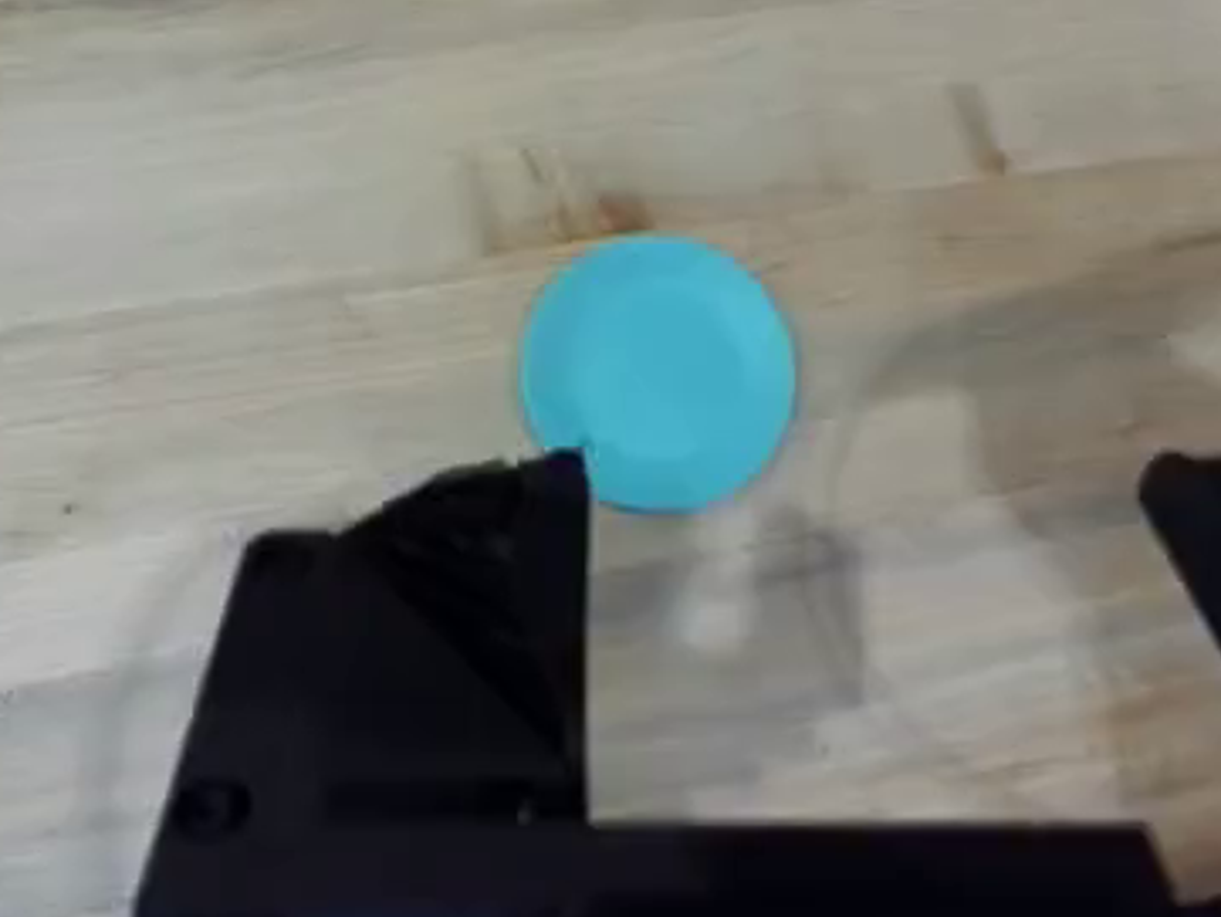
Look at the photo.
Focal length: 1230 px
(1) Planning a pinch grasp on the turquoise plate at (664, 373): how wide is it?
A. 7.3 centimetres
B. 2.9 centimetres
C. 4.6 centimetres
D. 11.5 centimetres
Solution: D. 11.5 centimetres
